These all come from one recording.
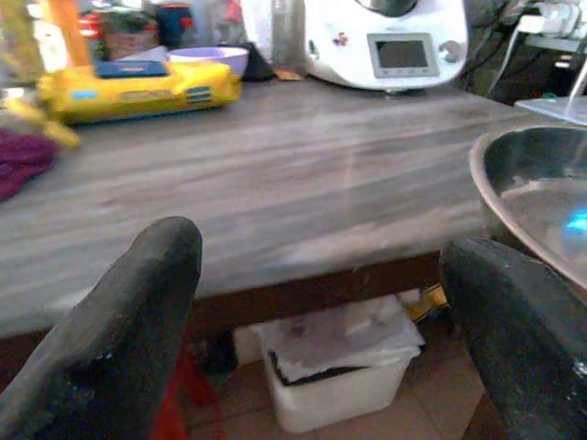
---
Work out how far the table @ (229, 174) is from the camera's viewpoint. 359 millimetres.
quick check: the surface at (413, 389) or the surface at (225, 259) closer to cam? The surface at (225, 259).
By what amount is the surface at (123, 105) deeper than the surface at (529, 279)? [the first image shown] 397 millimetres.
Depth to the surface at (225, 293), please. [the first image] 234 millimetres.
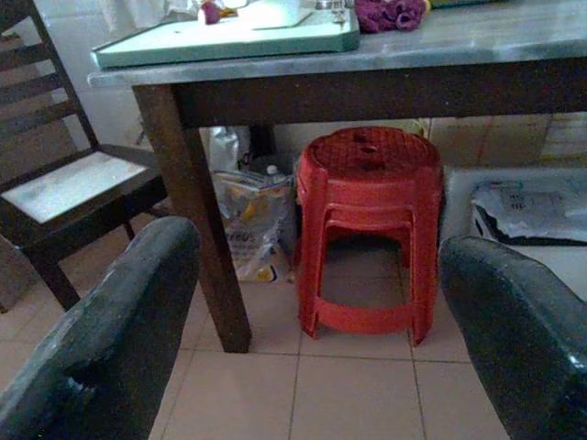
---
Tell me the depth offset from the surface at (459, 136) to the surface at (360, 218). -267 millimetres.
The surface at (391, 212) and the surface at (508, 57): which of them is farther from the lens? The surface at (391, 212).
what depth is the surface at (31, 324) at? 1085 millimetres.
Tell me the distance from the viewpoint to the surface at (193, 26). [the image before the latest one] 711 millimetres.
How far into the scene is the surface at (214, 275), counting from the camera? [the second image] 788 millimetres.
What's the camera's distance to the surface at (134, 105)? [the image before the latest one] 475 millimetres.
